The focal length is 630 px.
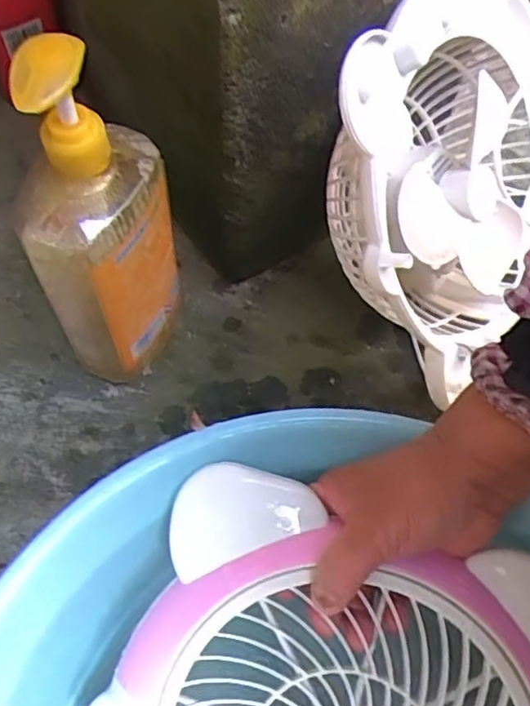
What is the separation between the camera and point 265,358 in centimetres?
54.1

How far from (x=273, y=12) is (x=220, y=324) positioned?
0.268 m

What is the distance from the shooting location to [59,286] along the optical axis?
411 millimetres

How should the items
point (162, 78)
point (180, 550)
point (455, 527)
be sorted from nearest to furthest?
point (455, 527)
point (180, 550)
point (162, 78)

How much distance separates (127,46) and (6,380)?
293 millimetres

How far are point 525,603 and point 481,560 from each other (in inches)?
1.22

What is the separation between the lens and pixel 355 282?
455 millimetres

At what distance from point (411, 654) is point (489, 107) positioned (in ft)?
1.224

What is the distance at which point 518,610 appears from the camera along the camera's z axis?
0.335m

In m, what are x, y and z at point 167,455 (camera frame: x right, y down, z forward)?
(-0.055, 0.057, 0.351)

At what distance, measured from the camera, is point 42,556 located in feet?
1.062

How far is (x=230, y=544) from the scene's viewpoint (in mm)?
341

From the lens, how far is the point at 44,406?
0.514 meters

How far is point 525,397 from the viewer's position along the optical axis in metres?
0.290

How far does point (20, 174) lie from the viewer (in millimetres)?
586

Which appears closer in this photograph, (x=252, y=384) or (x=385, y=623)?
(x=385, y=623)

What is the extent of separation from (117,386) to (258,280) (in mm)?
160

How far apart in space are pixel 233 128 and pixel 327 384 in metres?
0.223

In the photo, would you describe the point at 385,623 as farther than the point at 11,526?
No

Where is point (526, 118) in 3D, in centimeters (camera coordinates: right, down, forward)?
(20.5, -18.4, 49.5)

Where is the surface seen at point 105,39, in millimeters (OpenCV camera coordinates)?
(-133, -262, 521)

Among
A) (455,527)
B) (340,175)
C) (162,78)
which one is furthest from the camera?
(162,78)

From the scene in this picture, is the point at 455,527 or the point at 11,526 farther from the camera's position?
the point at 11,526
